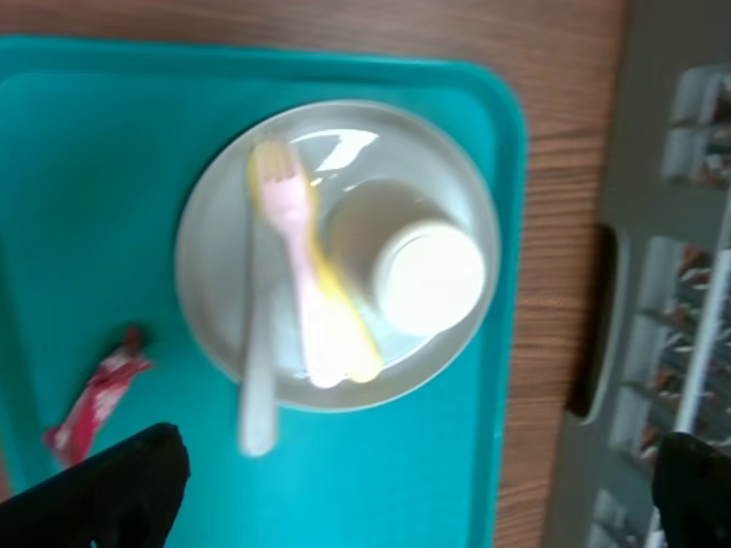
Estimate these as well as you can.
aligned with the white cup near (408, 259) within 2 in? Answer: yes
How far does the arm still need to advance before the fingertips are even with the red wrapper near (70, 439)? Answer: Estimated 5.4 in.
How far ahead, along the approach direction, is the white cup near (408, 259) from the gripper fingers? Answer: 5.2 in.
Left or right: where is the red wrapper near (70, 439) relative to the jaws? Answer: Left for the red wrapper near (70, 439).
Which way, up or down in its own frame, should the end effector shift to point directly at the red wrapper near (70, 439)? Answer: You'd move down.
